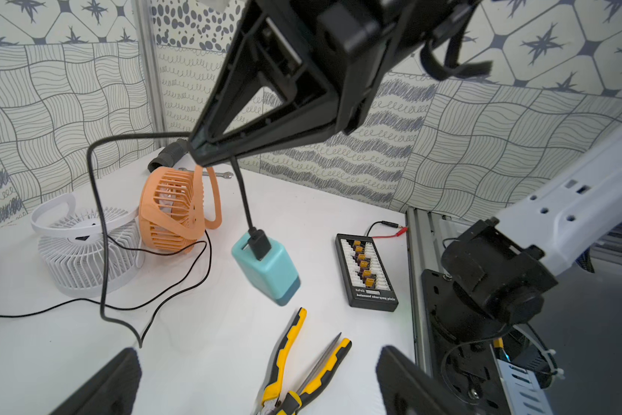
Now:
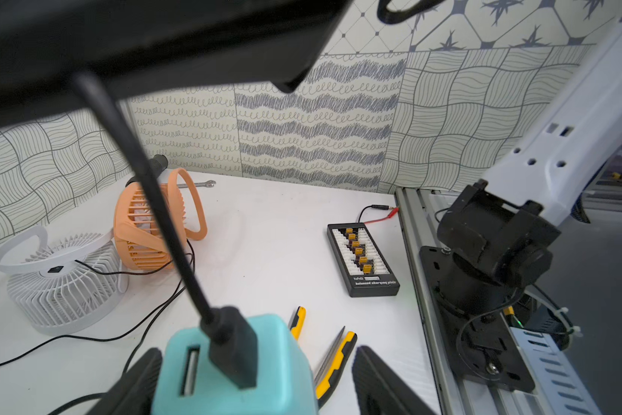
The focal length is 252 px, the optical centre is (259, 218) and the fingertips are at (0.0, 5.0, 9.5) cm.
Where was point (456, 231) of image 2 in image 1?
[459, 259]
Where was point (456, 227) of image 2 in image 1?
[459, 256]
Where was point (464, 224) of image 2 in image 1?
[467, 254]
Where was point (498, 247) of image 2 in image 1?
[494, 281]
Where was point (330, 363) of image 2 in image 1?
[324, 363]
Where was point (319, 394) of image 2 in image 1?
[310, 390]
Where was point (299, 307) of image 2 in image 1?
[301, 308]
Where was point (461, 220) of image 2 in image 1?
[466, 250]
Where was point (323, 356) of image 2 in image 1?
[318, 356]
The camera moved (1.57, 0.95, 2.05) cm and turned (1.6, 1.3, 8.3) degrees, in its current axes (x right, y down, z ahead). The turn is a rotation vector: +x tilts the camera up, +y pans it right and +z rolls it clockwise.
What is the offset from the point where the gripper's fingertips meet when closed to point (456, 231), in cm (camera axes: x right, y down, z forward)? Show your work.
Same point in image 1: (459, 259)
Lens distortion: small, but non-square pixels can throw off triangulation
Estimated depth ≈ 26.1 cm
Right of the camera = (x − centre x) × depth / focal length = (456 − 259) × 26.1 / 252 = 20.4 cm
Down from the camera = (y − centre y) × depth / focal length = (231 − 218) × 26.1 / 252 = 1.3 cm
Offset = (right, down, depth) − fingertips = (20.4, 1.3, 26.1) − (0.0, 5.0, 9.5) = (20.4, -3.7, 16.6) cm
Would the fingertips close on that exact spot? no
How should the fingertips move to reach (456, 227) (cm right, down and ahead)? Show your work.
Same point in image 1: (459, 256)
Lens distortion: small, but non-square pixels can throw off triangulation
Estimated depth ≈ 26.0 cm
Right of the camera = (x − centre x) × depth / focal length = (456 − 259) × 26.0 / 252 = 20.3 cm
Down from the camera = (y − centre y) × depth / focal length = (227 − 218) × 26.0 / 252 = 0.9 cm
Offset = (right, down, depth) − fingertips = (20.3, 0.9, 26.0) − (0.0, 5.0, 9.5) = (20.3, -4.1, 16.5) cm
Would the fingertips close on that exact spot? no
